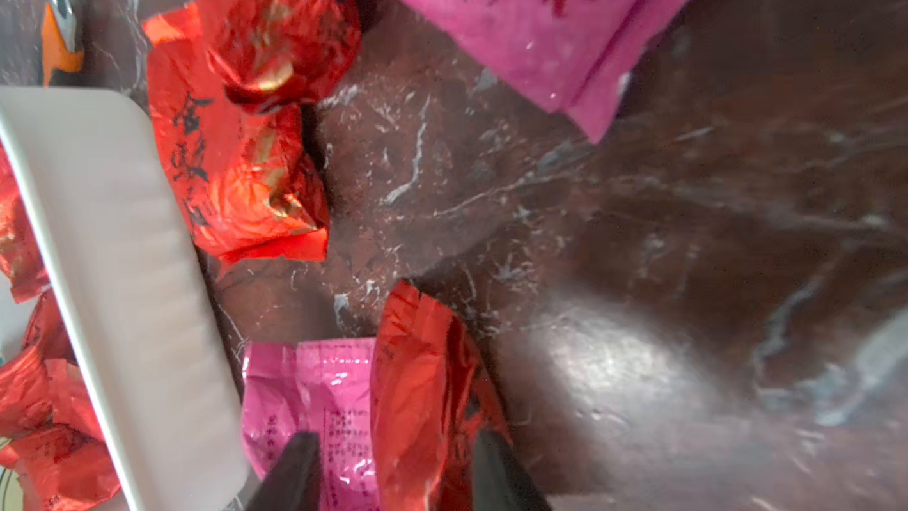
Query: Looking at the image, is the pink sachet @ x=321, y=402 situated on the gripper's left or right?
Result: left
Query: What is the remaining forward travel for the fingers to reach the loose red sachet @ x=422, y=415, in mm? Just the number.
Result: 16
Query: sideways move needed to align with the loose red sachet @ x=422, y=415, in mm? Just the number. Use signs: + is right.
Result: 7
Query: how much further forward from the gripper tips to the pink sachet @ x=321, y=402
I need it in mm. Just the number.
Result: 48
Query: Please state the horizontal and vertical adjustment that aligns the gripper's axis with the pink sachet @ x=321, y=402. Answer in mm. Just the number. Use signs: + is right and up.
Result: [-27, -42]
